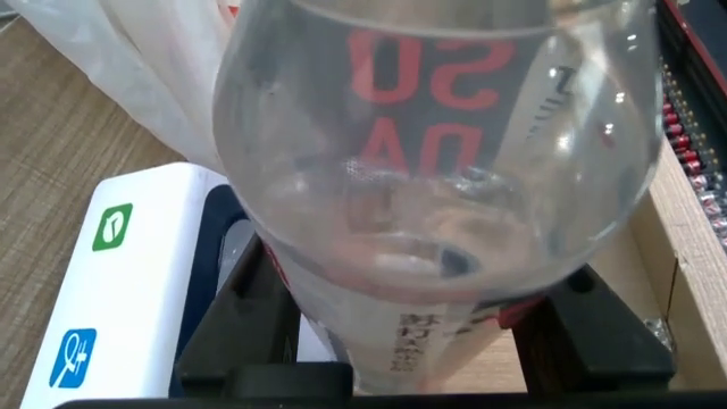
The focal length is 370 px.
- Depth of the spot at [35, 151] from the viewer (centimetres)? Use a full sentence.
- From the lens, the spot at [35, 151] is about 14.9 centimetres away.
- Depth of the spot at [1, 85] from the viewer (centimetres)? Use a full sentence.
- From the lens, the spot at [1, 85] is about 14.5 centimetres away.
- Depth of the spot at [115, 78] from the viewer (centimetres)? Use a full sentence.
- From the lens, the spot at [115, 78] is about 14.4 centimetres away.
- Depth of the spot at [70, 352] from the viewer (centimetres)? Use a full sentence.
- From the lens, the spot at [70, 352] is about 11.6 centimetres away.
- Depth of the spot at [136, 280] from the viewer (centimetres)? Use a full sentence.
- From the lens, the spot at [136, 280] is about 12.1 centimetres away.
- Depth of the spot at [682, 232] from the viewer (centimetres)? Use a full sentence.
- From the lens, the spot at [682, 232] is about 25.3 centimetres away.
